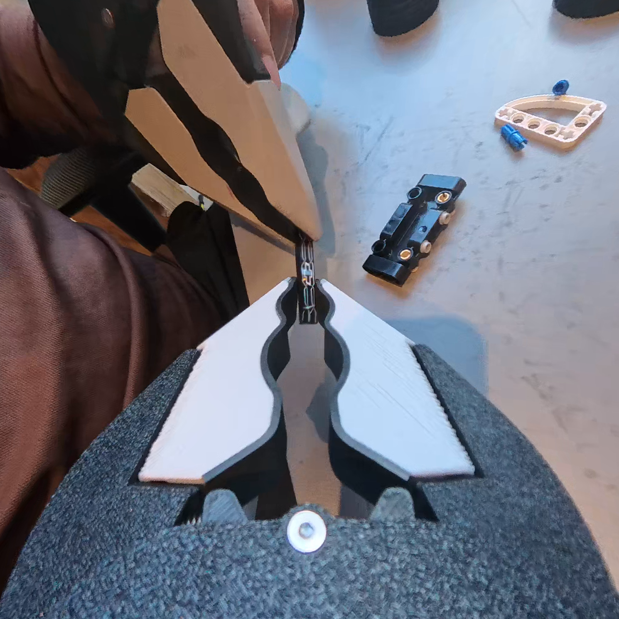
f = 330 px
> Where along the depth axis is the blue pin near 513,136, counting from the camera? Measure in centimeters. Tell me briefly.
The blue pin near 513,136 sits about 16.1 centimeters away.
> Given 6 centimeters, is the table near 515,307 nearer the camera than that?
No.
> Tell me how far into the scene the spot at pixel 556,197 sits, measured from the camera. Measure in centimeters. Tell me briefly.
Close to 14.9 centimeters.
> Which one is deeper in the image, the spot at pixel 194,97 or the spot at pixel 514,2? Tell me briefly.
Farther: the spot at pixel 514,2
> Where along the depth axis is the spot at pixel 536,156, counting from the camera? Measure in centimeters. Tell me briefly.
Maybe 15.9 centimeters.
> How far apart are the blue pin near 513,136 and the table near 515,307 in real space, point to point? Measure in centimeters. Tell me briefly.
Close to 8.4 centimeters.
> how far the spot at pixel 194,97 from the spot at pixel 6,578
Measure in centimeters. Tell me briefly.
I get 26.2 centimeters.
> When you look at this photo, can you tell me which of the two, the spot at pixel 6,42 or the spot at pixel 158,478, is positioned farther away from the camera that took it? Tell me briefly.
I'd go with the spot at pixel 6,42.
